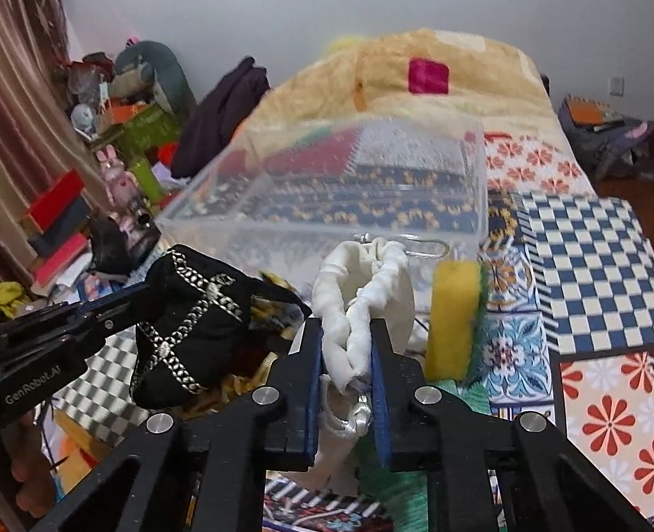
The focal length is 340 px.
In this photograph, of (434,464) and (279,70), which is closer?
(434,464)

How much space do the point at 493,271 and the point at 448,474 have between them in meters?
0.221

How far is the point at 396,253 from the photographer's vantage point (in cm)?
15.7

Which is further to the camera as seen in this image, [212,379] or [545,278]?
[545,278]

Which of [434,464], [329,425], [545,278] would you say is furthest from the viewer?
[545,278]

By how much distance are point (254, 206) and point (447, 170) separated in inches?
9.16

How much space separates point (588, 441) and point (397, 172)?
1.128 feet

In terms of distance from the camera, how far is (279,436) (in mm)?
70

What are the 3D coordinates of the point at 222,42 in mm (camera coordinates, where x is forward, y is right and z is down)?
(1396, -540, -1109)

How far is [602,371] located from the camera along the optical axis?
0.161 metres

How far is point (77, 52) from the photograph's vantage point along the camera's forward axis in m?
1.479

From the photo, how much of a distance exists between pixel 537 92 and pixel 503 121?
162mm

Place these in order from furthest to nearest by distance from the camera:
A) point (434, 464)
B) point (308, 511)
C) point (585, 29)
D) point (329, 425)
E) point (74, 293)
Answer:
point (585, 29)
point (74, 293)
point (308, 511)
point (329, 425)
point (434, 464)

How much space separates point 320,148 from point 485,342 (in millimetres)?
275

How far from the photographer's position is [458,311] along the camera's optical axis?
162 millimetres

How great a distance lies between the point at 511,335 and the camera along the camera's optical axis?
203 millimetres

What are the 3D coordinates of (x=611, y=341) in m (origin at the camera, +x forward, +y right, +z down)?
(0.171, 0.194, 0.056)

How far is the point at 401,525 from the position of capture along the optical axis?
0.384ft

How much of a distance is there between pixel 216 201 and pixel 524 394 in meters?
0.314

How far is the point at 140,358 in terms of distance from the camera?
0.590 ft

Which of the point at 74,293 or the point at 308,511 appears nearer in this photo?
the point at 308,511

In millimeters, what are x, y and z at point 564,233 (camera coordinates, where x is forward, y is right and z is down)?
(246, 206, -26)

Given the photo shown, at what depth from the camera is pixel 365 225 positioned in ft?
1.028
